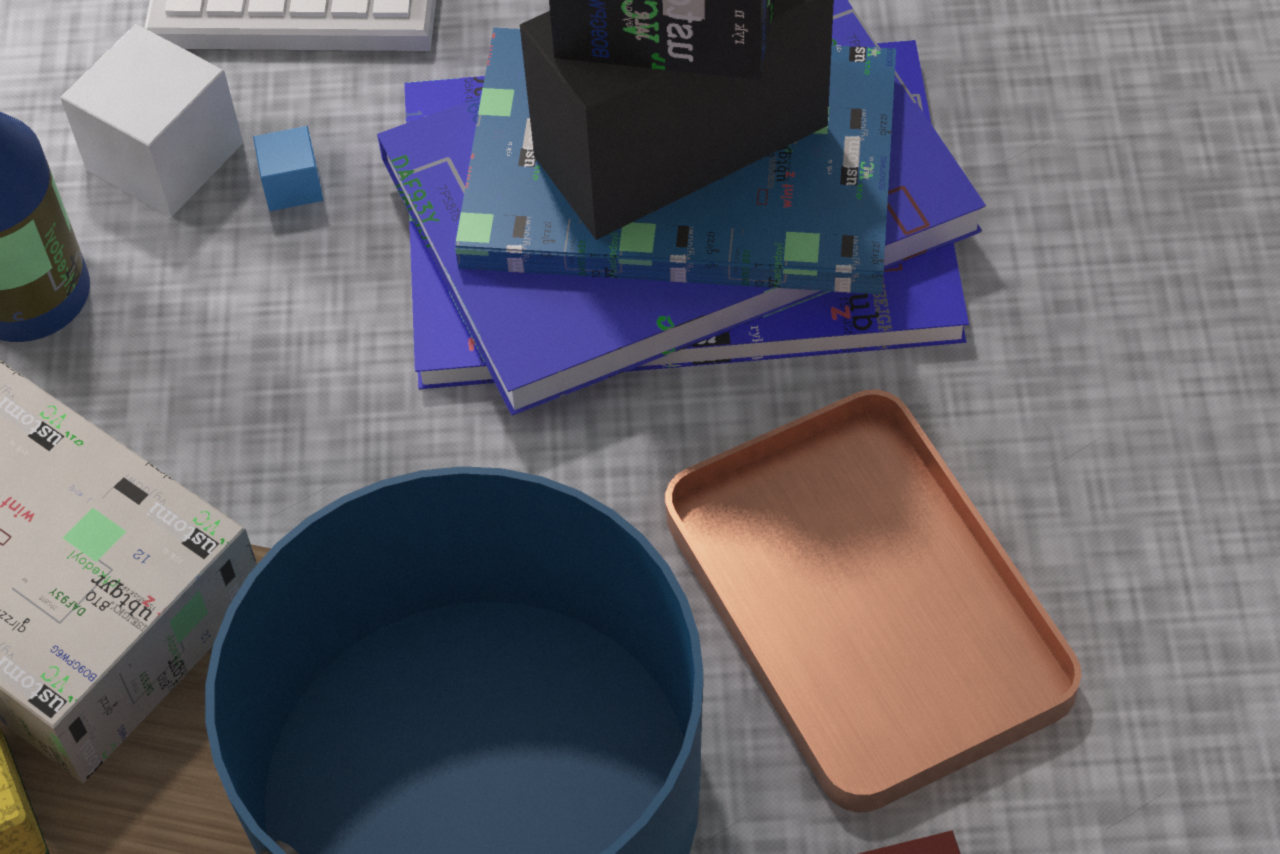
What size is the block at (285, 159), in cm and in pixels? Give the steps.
Real size ≈ 3.2 cm
Edge pixels: (280, 131), (295, 205)
Size in pixels = √((295 − 280)² + (205 − 131)²) = 76 px
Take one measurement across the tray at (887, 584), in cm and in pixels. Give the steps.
Real size ≈ 11.1 cm
Edge pixels: (751, 666), (987, 526)
Size in pixels = √((987 − 751)² + (666 − 526)²) = 274 px
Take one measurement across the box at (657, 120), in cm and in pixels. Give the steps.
Real size ≈ 12.3 cm
Edge pixels: (531, 127), (827, 113)
Size in pixels = √((827 − 531)² + (127 − 113)²) = 296 px
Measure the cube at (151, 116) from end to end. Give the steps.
Real size ≈ 6.8 cm
Edge pixels: (97, 62), (210, 175)
Size in pixels = √((210 − 97)² + (175 − 62)²) = 160 px
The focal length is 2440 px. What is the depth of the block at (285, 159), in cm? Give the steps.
Distance = focal length × real size / size in pixels = 2440 × 3.2 / 76 = 102.7 cm
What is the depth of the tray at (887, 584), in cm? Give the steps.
Distance = focal length × real size / size in pixels = 2440 × 11.1 / 274 = 98.8 cm
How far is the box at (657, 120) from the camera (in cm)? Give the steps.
Distance = focal length × real size / size in pixels = 2440 × 12.3 / 296 = 101.4 cm
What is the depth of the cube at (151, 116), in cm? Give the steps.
Distance = focal length × real size / size in pixels = 2440 × 6.8 / 160 = 103.7 cm
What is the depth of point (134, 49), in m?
1.052
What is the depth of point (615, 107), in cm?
93.1
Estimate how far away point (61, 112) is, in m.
1.099
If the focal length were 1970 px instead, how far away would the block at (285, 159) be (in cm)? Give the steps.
Distance = focal length × real size / size in pixels = 1970 × 3.2 / 76 = 82.9 cm
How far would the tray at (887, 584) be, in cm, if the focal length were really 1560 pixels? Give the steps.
Distance = focal length × real size / size in pixels = 1560 × 11.1 / 274 = 63.2 cm
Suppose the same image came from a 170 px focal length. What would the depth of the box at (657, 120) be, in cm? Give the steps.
Distance = focal length × real size / size in pixels = 170 × 12.3 / 296 = 7.1 cm
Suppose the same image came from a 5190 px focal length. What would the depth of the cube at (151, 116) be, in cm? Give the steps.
Distance = focal length × real size / size in pixels = 5190 × 6.8 / 160 = 220.6 cm
